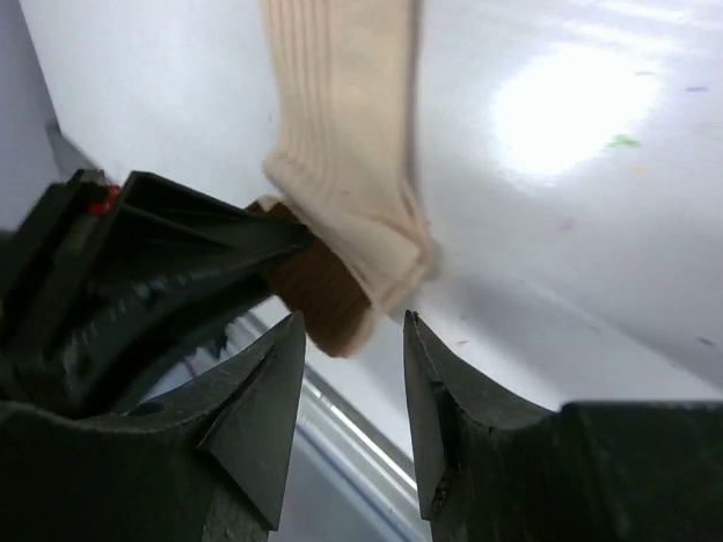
Measure the straight-line distance from the surface at (308, 330) to the surface at (541, 95). Reply in plain English.
Close to 0.134 m.
distance from camera to the surface at (621, 306)? Reply in plain English.
Roughly 0.143 m.
Depth reading at the surface at (404, 12)? Reply in plain English.
Looks like 0.157 m.
